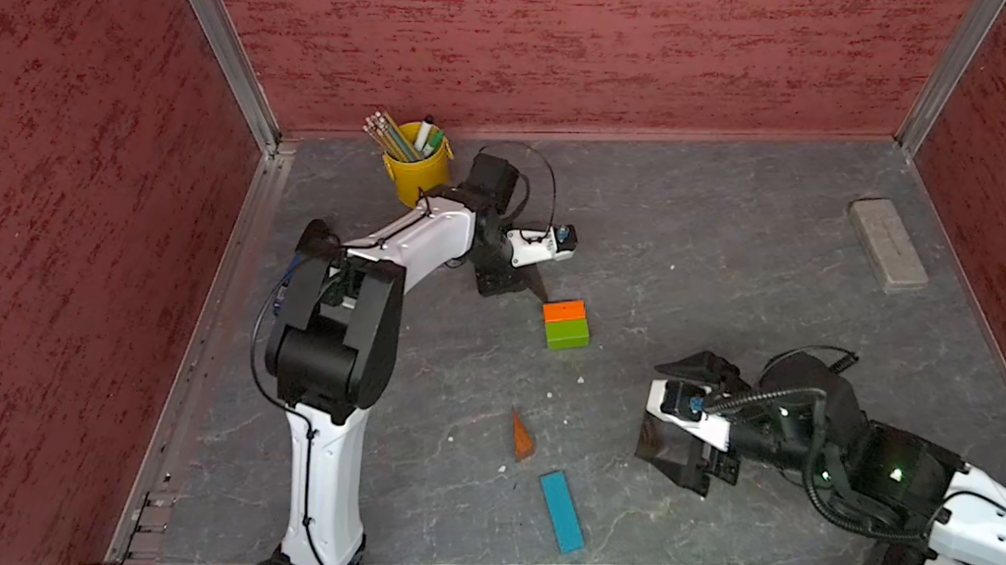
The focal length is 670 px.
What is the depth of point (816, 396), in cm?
56.2
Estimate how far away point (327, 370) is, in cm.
55.2
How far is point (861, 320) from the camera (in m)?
1.00
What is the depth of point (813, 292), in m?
1.04
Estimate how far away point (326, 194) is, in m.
1.16
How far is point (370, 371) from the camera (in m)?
0.56
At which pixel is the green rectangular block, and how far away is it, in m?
(559, 337), 0.943 m
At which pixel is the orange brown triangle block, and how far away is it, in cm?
(525, 444), 85.3 cm
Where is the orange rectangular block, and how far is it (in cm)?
(561, 310), 97.7 cm
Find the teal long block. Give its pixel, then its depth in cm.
(557, 490), 83.4 cm
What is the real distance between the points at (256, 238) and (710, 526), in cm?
82.7
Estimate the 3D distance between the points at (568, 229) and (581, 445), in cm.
28.4
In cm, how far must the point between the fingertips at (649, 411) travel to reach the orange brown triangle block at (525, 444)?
19.9
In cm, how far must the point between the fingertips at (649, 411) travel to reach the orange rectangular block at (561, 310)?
26.7
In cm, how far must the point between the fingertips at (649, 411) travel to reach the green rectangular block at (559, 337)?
23.0
